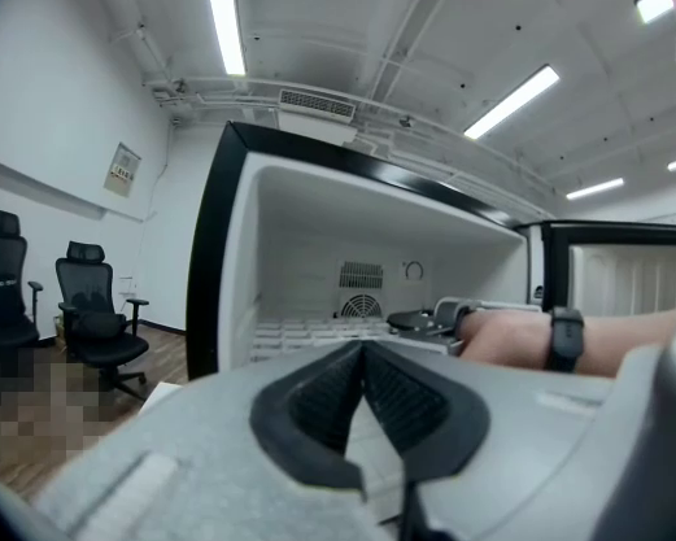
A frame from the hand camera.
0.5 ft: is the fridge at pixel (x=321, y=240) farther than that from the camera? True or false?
true

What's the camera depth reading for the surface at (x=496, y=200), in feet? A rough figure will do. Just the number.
10

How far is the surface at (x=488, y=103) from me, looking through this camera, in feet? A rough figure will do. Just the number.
5

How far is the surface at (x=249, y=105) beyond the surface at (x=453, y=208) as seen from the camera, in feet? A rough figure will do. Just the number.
6

